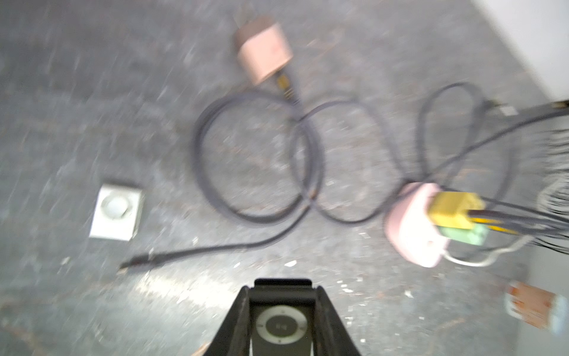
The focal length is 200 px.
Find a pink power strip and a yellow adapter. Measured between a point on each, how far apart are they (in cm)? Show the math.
Pink power strip: pixel (412, 233), depth ≈ 27.6 cm
Yellow adapter: pixel (451, 204), depth ≈ 25.8 cm
Difference in the image plane ≈ 5.6 cm
Depth difference = 27.6 - 25.8 = 1.8 cm
Straight-line distance = sqrt(difference in the image plane^2 + depth difference^2) = sqrt(5.6^2 + 1.8^2) = 5.9 cm
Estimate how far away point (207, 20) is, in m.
0.20
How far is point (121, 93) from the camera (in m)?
0.17
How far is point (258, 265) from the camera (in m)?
0.22
